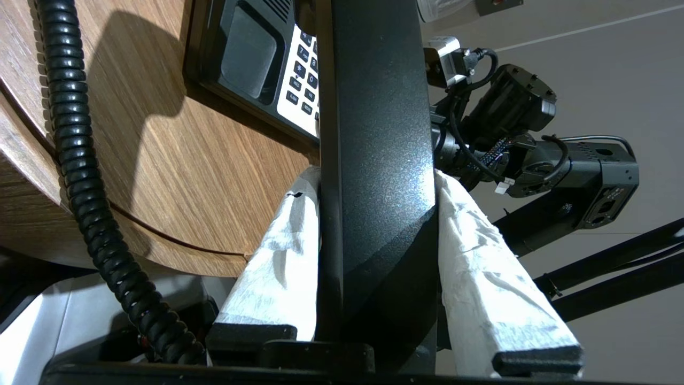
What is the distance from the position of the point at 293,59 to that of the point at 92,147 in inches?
6.66

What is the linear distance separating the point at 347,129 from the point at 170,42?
19.8 cm

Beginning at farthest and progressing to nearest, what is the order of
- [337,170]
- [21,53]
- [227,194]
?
[227,194]
[21,53]
[337,170]

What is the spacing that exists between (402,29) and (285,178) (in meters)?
0.256

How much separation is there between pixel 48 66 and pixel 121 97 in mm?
42

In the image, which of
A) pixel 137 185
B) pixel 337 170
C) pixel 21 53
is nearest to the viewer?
pixel 337 170

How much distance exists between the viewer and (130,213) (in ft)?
0.665

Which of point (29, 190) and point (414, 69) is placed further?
point (29, 190)

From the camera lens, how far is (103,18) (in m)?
0.197

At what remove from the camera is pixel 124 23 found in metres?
0.206

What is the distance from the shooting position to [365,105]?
3.91 inches

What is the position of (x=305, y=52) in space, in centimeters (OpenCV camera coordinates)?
(-3.1, -12.7, 30.3)

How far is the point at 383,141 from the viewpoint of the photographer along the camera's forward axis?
0.099 meters

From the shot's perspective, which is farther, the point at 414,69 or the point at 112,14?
the point at 112,14

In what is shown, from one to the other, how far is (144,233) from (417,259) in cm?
17.4

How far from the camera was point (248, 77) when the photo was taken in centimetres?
25.7

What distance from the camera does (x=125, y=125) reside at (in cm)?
20.7

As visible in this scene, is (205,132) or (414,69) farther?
(205,132)

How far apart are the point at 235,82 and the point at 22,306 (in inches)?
13.90

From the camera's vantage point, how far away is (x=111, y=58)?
0.656 ft

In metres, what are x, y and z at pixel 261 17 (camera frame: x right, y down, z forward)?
(-0.059, -0.132, 0.253)

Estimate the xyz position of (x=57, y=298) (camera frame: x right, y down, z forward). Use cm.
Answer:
(-32.6, 11.8, 39.4)

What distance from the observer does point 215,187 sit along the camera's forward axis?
0.269m
